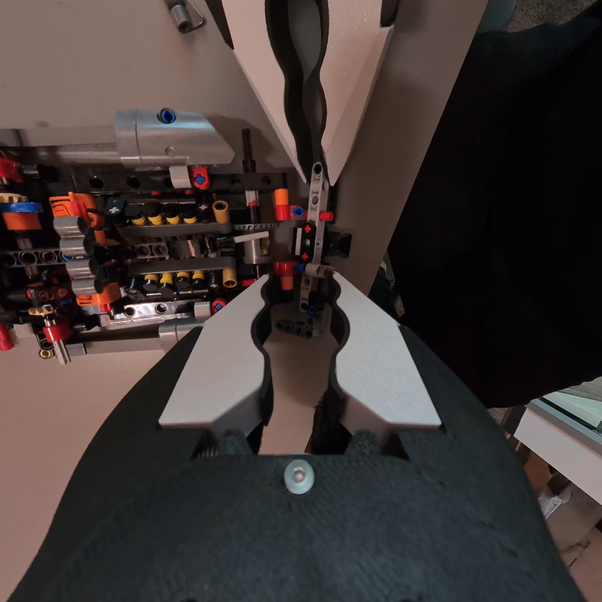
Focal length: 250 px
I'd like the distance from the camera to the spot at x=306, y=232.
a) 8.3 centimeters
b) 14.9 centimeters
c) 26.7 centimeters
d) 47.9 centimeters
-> b) 14.9 centimeters
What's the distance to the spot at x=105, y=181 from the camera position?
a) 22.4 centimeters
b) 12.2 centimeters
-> b) 12.2 centimeters
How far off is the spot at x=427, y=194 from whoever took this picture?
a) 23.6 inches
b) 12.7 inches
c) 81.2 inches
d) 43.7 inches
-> b) 12.7 inches
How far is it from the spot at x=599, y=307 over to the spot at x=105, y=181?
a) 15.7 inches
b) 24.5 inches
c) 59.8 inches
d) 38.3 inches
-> a) 15.7 inches
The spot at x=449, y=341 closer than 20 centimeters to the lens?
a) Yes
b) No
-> b) No
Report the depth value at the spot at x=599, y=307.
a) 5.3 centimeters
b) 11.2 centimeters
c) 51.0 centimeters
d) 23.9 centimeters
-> d) 23.9 centimeters
